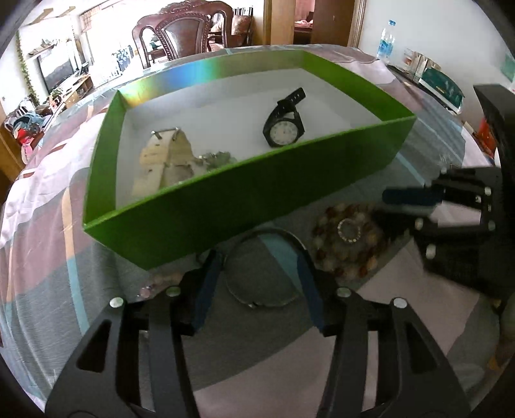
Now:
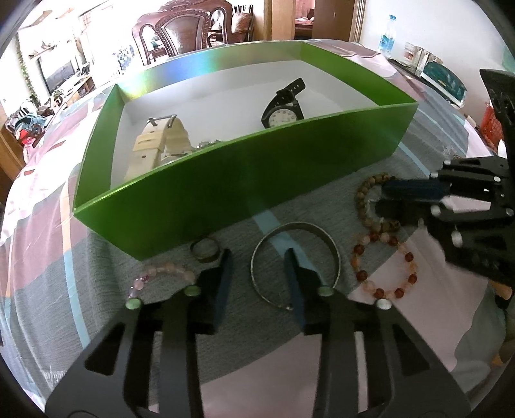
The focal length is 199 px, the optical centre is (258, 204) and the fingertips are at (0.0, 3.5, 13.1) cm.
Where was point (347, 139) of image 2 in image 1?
[347, 154]
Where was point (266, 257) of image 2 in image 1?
[267, 265]
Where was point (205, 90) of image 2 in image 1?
[207, 98]
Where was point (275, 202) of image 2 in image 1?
[277, 214]
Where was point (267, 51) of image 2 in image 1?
[268, 59]
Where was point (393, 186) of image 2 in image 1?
[388, 197]
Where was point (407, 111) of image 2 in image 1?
[406, 124]
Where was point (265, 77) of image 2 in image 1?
[266, 85]
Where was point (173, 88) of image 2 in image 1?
[176, 95]
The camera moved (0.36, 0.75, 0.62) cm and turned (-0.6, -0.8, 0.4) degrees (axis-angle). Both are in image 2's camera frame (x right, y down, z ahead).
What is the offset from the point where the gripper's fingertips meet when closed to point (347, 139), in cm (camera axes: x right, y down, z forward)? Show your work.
Match in image 1: (347, 154)
Lens distortion: too large to triangulate
Depth ≈ 11.9 cm
Right of the camera ≈ 6.0 cm
Down from the camera ≈ -4.3 cm
Offset = (right, down, depth) - fingertips = (6.0, -4.3, 11.9) - (0.0, 3.5, 13.1) = (6.0, -7.8, -1.2) cm
Between the fingers? no
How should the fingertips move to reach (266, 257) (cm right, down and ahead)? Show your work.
Match in image 1: (267, 265)
Lens distortion: small
Corrected for the turn = (267, 265) rotated by (0.6, 0.8, -0.4) degrees = (270, 263)
Parallax in y = 263 - 257 = 6 px, too small to triangulate
Depth ≈ 12.9 cm
Right of the camera = (x - centre x) × depth / focal length = (266 - 258) × 12.9 / 199 = 0.5 cm
Down from the camera = (y - centre y) × depth / focal length = (257 - 204) × 12.9 / 199 = 3.4 cm
Offset = (right, down, depth) - fingertips = (0.5, 3.4, 12.9) - (0.0, 3.5, 13.1) = (0.5, -0.1, -0.2) cm
Between the fingers? yes
